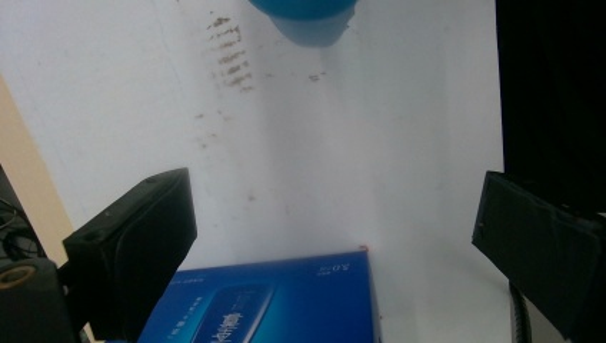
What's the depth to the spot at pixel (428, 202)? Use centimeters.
31.9 centimeters
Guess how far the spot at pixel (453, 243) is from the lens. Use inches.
12.9 inches
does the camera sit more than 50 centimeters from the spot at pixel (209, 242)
no
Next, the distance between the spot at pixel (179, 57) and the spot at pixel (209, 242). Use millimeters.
208 millimeters
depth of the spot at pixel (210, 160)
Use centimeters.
33.9 centimeters
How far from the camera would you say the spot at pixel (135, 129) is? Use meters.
0.341 meters
